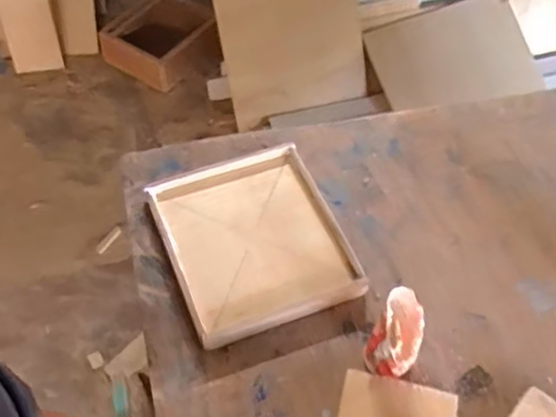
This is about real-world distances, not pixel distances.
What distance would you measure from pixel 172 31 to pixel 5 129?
1.819 feet

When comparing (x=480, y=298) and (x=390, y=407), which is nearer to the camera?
(x=390, y=407)

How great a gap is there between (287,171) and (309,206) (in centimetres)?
5.2

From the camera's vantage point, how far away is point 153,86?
6.073 ft

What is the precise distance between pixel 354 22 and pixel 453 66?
30.6 centimetres

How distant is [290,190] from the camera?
0.636m

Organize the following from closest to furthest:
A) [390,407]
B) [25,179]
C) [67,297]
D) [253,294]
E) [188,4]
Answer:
[390,407]
[253,294]
[67,297]
[25,179]
[188,4]

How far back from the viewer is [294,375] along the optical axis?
1.786 feet

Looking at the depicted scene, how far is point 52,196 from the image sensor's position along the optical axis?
1645mm

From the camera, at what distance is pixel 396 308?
513mm

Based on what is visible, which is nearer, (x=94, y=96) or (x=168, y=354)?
(x=168, y=354)

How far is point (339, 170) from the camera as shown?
0.675 metres

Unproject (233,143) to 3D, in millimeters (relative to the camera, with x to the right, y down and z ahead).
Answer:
(-50, -72, 702)

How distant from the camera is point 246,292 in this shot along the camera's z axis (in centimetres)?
57.4

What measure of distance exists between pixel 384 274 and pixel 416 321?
99 millimetres

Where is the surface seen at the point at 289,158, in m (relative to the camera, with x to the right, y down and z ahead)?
(0.012, -0.052, 0.660)

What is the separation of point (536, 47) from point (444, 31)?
1.448ft

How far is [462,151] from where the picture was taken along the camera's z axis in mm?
690

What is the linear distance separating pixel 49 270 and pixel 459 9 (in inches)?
51.06

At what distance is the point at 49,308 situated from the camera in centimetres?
144.9

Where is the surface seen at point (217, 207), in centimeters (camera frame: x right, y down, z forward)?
(-6.1, 0.0, 62.2)

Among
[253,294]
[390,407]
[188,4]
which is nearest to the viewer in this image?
[390,407]
